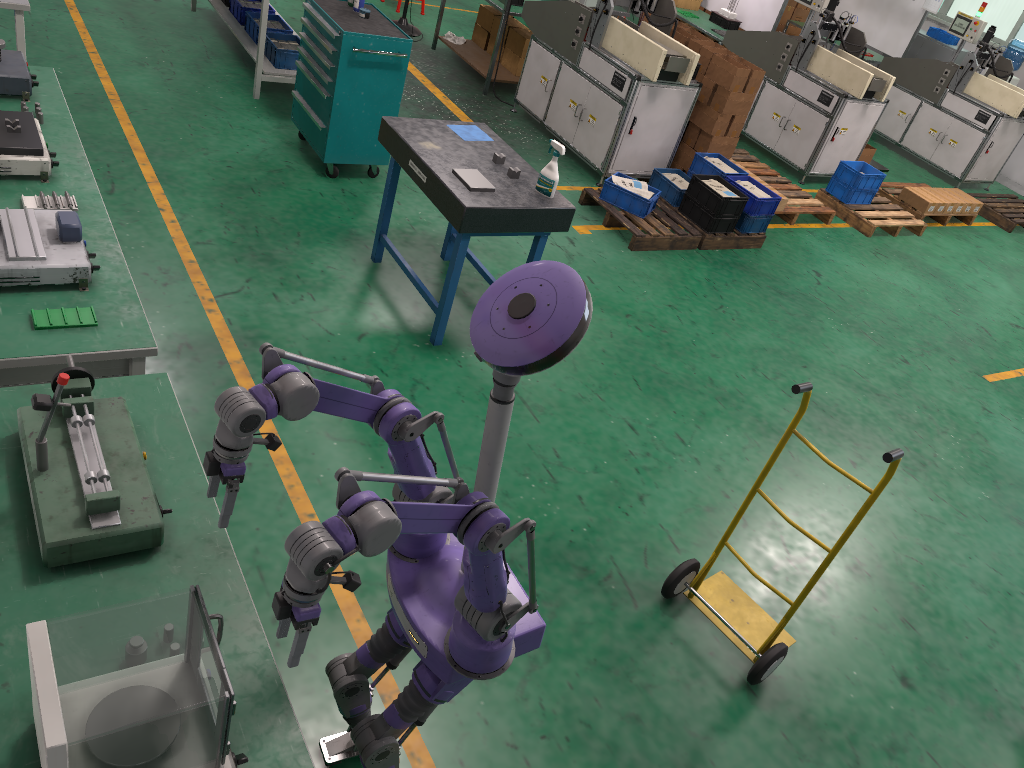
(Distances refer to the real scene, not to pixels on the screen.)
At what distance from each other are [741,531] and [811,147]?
5.570m

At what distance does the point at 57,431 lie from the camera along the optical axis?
82.79 inches

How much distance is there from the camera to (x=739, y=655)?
333.3cm

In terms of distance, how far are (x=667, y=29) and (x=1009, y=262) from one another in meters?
4.125

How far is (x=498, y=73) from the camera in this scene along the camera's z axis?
8142 mm

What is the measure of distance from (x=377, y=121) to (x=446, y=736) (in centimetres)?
406.3

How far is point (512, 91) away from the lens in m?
8.299

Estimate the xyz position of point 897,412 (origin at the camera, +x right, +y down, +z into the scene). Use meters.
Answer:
(2.358, 0.174, 5.243)

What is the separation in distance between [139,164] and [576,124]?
345.3 cm

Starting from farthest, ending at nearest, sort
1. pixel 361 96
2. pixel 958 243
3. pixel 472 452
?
pixel 958 243, pixel 361 96, pixel 472 452

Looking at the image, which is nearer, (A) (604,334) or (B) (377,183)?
(A) (604,334)

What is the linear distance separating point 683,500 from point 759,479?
911 millimetres

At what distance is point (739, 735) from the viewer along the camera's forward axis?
303.5cm

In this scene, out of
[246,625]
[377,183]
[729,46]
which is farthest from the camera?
[729,46]

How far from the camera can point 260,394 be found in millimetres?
1541

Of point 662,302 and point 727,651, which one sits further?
point 662,302

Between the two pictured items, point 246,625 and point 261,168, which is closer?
point 246,625

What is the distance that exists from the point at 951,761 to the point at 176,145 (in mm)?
5309

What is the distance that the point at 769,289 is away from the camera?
6.196m

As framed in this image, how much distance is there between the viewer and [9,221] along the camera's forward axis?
8.893 ft

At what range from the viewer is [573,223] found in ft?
20.311

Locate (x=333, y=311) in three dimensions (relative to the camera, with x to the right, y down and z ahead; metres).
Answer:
(-0.930, -0.378, 4.466)

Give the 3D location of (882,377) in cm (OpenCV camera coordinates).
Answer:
(240.5, -4.2, 556.4)
